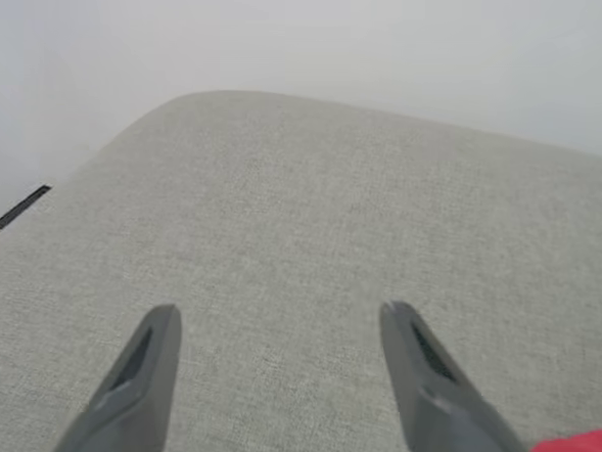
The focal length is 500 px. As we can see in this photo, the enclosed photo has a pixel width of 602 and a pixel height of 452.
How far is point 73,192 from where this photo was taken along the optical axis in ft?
1.100

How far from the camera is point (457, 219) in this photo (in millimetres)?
311

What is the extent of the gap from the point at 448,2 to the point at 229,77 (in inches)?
10.85

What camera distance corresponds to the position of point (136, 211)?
312 millimetres

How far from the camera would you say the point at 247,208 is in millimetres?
315

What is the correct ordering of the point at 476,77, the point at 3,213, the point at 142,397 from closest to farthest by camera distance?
the point at 142,397, the point at 476,77, the point at 3,213

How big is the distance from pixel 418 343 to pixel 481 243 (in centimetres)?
22.2

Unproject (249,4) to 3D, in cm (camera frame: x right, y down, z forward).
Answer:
(-5.9, -25.8, 59.4)

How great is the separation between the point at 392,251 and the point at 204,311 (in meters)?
0.109

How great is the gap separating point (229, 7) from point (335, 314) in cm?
47.8

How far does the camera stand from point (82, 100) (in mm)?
743

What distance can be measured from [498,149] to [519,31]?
0.690 feet

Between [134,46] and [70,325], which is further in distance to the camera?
[134,46]

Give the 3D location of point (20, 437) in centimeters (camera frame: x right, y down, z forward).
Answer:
(-11.2, 8.5, 19.4)

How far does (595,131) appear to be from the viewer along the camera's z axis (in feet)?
1.873

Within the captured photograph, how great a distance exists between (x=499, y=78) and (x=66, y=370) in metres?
0.525

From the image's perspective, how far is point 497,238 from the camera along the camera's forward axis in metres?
0.297

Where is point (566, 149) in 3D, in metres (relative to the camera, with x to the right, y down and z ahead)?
(0.213, -0.061, 0.411)

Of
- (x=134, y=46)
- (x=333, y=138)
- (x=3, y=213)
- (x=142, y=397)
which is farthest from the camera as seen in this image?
(x=3, y=213)

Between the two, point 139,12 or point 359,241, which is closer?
point 359,241

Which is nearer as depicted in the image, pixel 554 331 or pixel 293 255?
pixel 554 331

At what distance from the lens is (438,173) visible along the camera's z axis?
35.8cm

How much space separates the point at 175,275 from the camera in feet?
0.867
